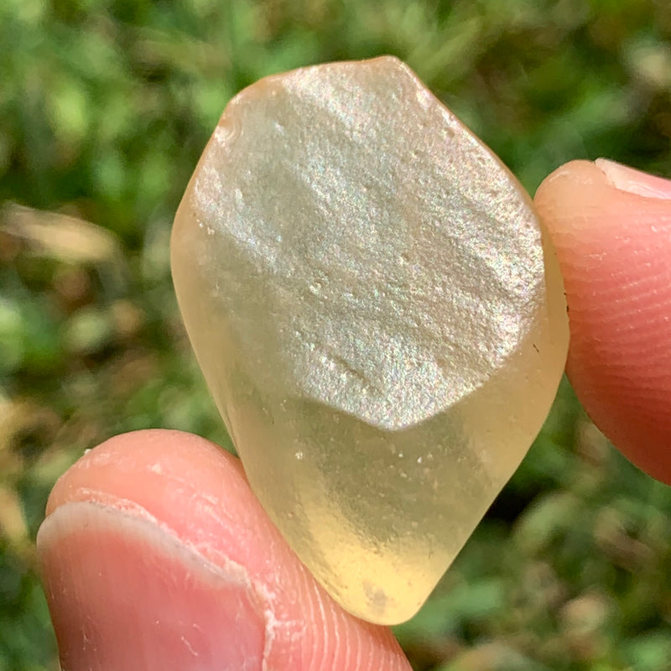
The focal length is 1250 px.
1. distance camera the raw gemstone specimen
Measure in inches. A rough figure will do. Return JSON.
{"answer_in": 3}
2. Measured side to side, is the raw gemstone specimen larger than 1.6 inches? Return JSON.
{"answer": false}
